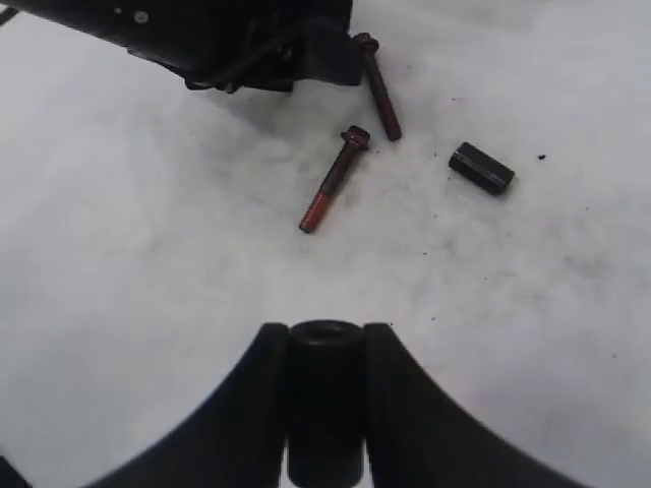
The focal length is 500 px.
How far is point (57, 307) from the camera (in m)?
0.342
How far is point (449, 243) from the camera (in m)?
0.293
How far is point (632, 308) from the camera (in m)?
0.264
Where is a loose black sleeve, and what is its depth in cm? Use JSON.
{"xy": [481, 169], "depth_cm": 28.5}
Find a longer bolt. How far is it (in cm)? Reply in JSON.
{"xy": [330, 178], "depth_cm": 31.0}
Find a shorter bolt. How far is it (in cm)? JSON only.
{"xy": [378, 87], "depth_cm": 31.9}
